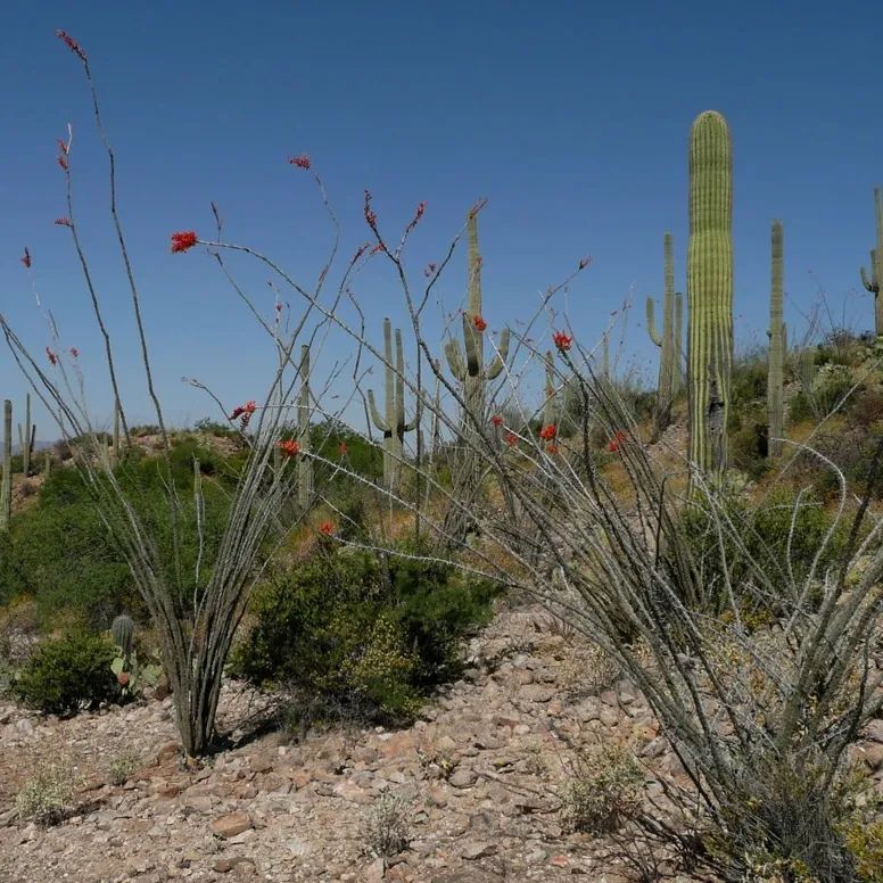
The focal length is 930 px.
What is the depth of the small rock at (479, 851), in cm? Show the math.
Endpoints: (460, 854), (497, 846)
True span: about 13.2 cm
Span in pixels = sqrt((497 - 460)^2 + (854 - 846)^2) = 38 px
Depth = focal length * true span / span in pixels = 930 * 13.2 / 38 = 323.1 cm
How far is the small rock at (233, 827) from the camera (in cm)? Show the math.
Endpoints: (211, 831), (251, 819)
True span: about 16.2 cm
Span in pixels = sqrt((251 - 211)^2 + (831 - 819)^2) = 42 px
Depth = focal length * true span / span in pixels = 930 * 16.2 / 42 = 358.7 cm
